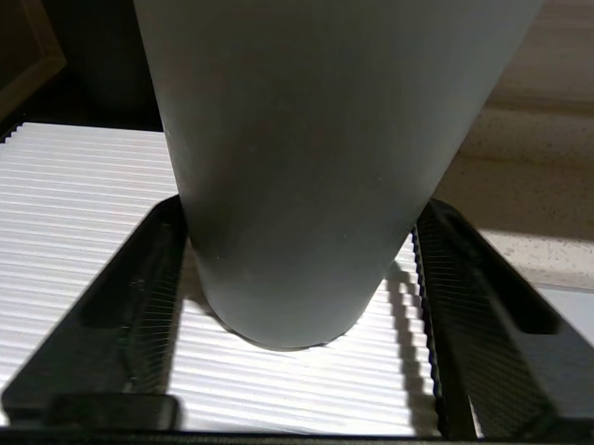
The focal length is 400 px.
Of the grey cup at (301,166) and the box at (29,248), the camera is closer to the grey cup.
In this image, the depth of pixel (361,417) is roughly 109 millimetres.
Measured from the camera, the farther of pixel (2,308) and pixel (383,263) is pixel (2,308).
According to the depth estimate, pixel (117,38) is 176 millimetres from the camera.
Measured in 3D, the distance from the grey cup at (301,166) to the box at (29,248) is 125 millimetres.
